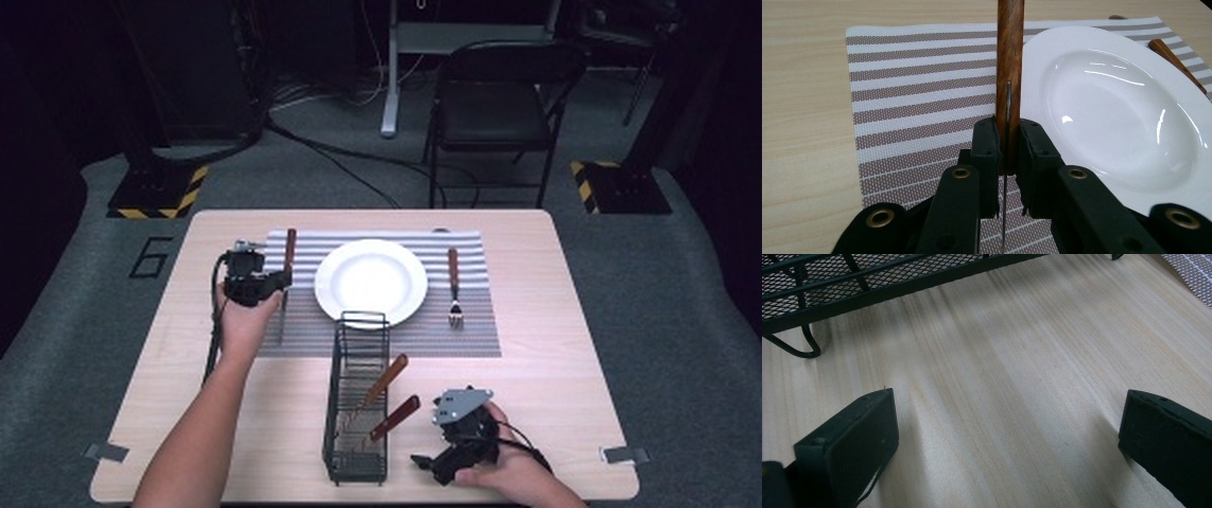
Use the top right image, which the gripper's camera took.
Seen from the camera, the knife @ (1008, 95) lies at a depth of 9.7 cm.
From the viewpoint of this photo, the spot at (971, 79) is 22.9 cm away.
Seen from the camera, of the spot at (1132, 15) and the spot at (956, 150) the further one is the spot at (1132, 15).
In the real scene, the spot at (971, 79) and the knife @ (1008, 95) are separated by 13.9 cm, point to point.
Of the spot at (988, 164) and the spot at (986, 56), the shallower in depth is the spot at (988, 164).
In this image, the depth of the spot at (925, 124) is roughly 19.4 cm.
